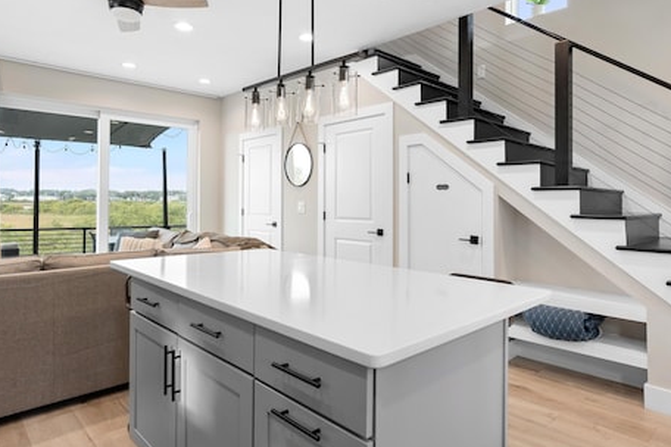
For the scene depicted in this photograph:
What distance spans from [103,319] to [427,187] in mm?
2631

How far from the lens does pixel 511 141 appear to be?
324cm

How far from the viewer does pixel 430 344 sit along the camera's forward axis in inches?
39.4

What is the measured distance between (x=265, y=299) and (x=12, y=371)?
1992 millimetres

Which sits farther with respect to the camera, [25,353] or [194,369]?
[25,353]

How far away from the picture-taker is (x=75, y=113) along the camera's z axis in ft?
16.7

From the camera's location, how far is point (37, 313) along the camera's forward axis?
98.8 inches

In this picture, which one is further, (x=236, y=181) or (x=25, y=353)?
(x=236, y=181)

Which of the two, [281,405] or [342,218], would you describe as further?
[342,218]

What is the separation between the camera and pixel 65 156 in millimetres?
5113

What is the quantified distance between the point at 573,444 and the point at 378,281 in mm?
1493

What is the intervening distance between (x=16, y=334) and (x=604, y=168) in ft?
14.0

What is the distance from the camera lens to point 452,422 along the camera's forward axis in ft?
3.91

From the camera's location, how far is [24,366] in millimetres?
2496

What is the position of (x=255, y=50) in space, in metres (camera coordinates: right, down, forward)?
(-0.79, -1.71, 4.23)

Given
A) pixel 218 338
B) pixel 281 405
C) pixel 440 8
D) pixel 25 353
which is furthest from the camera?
pixel 440 8

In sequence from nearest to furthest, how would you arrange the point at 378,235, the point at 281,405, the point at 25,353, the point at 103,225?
the point at 281,405
the point at 25,353
the point at 378,235
the point at 103,225

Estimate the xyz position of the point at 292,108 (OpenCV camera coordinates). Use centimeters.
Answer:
(-46, -124, 461)

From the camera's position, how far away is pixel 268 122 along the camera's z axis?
16.8 ft

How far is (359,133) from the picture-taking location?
4.29 m

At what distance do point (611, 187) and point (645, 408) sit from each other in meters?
1.73

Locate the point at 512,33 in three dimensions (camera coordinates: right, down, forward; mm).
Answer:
(1698, -1822, 4033)

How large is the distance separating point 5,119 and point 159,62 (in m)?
1.77
